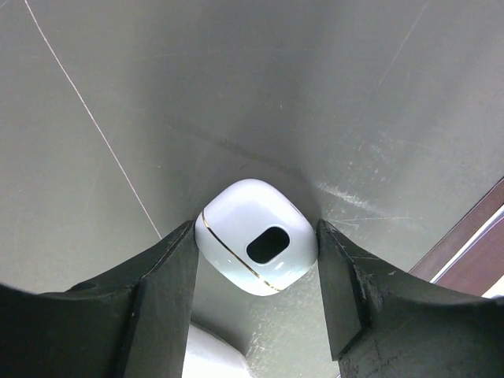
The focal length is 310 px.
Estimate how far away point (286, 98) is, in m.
0.13
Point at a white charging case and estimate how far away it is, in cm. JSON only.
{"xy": [253, 234], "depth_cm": 12.4}
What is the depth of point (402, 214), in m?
0.15
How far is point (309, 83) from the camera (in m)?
0.13
